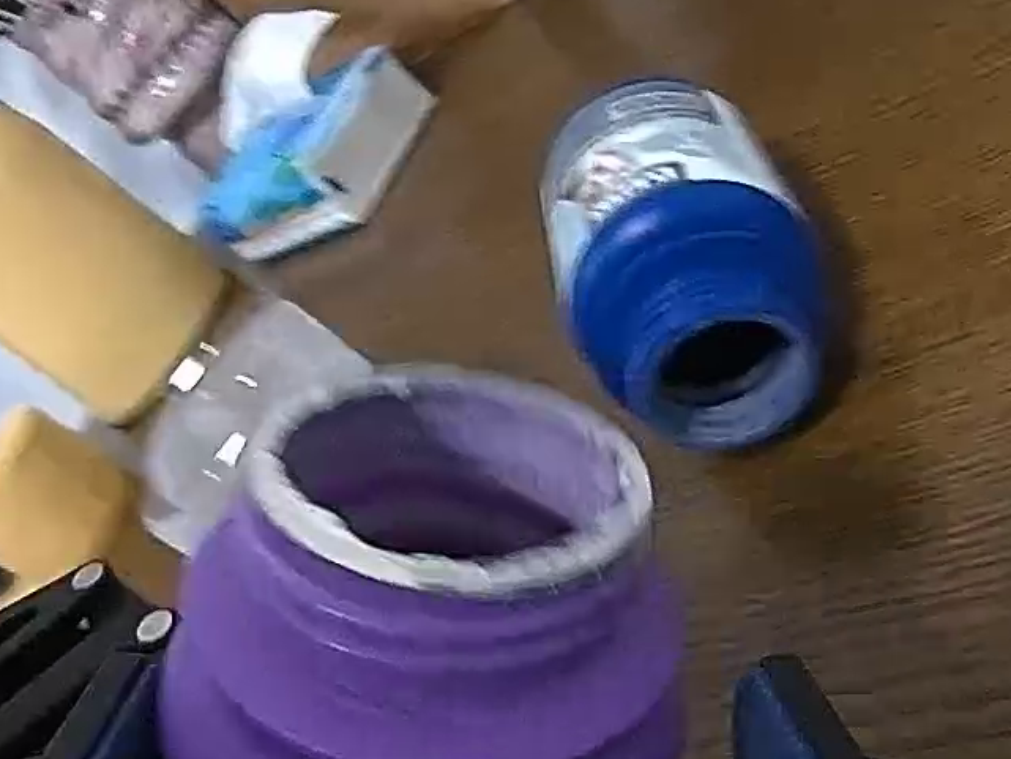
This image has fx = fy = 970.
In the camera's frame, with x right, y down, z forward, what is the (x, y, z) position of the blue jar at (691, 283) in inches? 1.9, -1.0, 7.7
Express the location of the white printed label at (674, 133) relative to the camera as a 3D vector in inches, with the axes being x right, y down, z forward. 2.1, -2.6, 8.8
